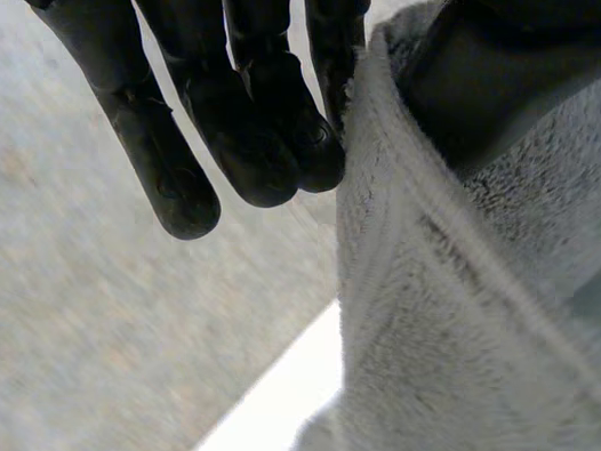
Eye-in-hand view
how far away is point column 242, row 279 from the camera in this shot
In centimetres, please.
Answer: About 62.6 centimetres from the camera.
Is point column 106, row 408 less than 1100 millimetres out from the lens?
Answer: yes
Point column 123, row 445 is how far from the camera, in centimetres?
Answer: I'd say 54.3 centimetres.
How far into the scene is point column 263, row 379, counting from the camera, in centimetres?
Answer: Close to 60.8 centimetres.
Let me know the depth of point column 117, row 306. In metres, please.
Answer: The camera is 0.560 metres from point column 117, row 306.
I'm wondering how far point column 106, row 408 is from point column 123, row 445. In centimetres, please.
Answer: Just about 5.0 centimetres.
